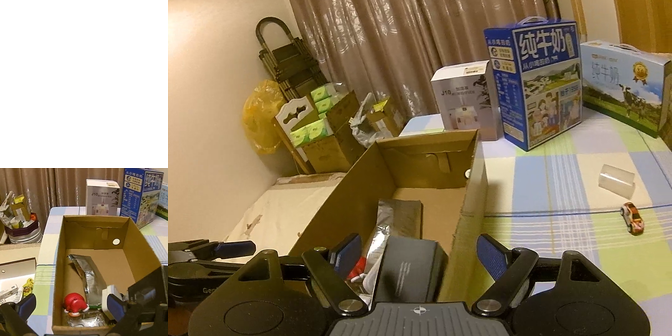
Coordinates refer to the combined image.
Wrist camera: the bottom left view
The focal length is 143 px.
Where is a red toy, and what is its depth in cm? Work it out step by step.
Position in the image: (75, 304)
Edges: (64, 309), (83, 298)
Size in the image = √((83 - 64)² + (309 - 298)²) = 22 px
True size ≈ 4.6 cm
Depth = focal length × true size / size in the image = 143 × 4.6 / 22 = 29.9 cm
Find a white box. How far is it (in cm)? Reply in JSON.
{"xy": [102, 198], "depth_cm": 53.0}
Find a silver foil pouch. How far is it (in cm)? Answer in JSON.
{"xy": [89, 274], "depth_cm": 33.2}
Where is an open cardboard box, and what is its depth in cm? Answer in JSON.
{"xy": [139, 240], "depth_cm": 35.1}
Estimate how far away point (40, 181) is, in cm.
141.8
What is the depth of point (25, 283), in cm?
70.4
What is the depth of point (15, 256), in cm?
88.0
